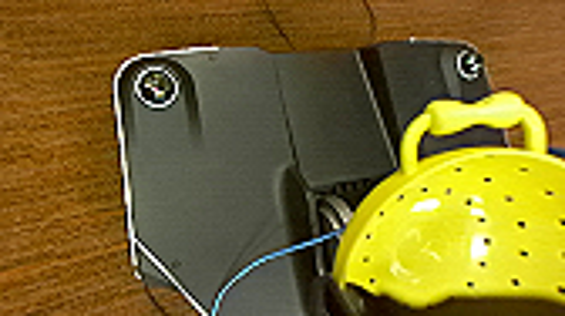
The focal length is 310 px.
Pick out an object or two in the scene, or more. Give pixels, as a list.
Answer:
- handle (479,112)

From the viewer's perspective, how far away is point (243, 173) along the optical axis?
422 millimetres

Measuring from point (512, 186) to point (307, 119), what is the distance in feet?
1.271

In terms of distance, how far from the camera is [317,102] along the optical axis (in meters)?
0.517

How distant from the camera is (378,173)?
505mm

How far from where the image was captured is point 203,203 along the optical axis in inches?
15.85

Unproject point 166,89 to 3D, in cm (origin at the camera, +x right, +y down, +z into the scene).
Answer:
(-15.6, -9.3, 41.1)

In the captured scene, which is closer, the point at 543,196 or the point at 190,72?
the point at 543,196

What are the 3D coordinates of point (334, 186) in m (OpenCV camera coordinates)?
(0.082, 0.045, 0.477)

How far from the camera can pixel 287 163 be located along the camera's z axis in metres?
0.438

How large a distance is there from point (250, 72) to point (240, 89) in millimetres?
32

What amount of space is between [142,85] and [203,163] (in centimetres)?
12.8

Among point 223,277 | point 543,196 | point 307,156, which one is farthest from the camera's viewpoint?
point 307,156

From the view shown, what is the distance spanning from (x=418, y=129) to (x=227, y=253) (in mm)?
323

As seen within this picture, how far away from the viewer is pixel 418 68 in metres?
0.539

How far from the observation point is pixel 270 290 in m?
0.395

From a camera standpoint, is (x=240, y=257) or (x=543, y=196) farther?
(x=240, y=257)

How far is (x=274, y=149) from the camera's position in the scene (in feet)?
1.439
